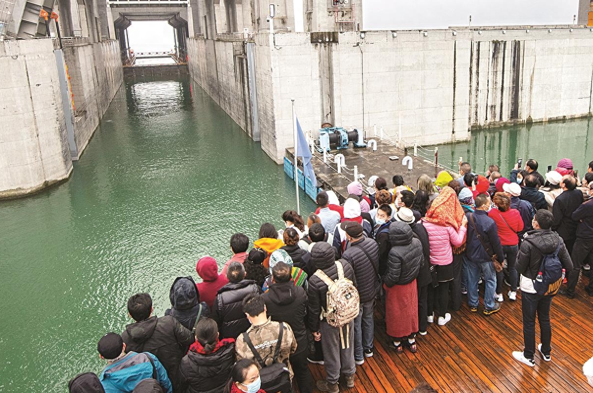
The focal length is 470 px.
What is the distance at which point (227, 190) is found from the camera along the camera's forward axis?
15734 mm

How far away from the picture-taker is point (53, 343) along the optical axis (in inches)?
333

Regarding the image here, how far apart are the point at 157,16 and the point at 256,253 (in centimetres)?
6451

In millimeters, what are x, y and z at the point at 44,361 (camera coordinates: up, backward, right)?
(-2518, -7980, -3874)

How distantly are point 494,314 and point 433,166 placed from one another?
9.66m

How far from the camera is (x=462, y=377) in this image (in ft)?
15.6

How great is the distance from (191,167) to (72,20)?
2029 cm

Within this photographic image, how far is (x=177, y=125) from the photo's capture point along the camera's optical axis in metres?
27.4

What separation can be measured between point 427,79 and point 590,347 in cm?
1754

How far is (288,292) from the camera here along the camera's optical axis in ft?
12.5

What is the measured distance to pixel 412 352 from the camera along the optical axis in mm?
5161

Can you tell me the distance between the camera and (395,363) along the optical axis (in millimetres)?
5039

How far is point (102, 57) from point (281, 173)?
73.6 ft

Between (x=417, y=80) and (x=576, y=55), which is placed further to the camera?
(x=576, y=55)

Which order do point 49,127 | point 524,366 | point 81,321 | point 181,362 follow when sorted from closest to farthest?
point 181,362 → point 524,366 → point 81,321 → point 49,127

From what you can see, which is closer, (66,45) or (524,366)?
(524,366)

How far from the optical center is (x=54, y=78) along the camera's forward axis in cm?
1692

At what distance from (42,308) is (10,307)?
70 centimetres

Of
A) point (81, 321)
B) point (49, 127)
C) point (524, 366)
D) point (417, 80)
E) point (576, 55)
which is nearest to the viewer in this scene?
point (524, 366)

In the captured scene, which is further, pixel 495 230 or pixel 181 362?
pixel 495 230

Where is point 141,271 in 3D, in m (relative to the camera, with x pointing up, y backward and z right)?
(-1.57, -10.72, -3.28)

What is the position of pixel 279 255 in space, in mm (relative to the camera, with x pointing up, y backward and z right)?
(-506, -4286, -135)

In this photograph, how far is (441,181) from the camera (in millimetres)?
6746
